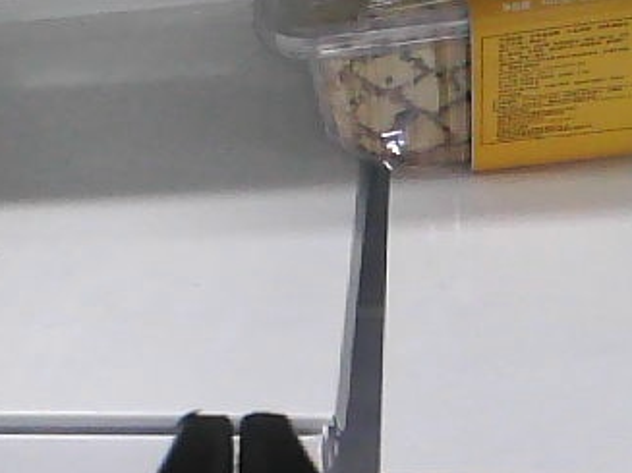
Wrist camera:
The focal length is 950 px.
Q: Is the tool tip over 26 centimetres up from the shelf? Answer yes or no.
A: no
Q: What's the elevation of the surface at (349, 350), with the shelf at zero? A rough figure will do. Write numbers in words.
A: zero centimetres
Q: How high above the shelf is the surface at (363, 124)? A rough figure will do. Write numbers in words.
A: three centimetres
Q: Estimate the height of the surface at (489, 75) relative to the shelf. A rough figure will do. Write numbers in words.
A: five centimetres
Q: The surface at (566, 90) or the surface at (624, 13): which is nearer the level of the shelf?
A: the surface at (566, 90)
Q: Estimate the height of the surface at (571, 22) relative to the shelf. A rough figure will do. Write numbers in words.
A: seven centimetres
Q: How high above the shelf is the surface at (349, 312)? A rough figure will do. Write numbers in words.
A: zero centimetres
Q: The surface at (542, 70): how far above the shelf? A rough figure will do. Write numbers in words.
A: five centimetres
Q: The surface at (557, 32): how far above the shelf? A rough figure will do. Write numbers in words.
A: seven centimetres
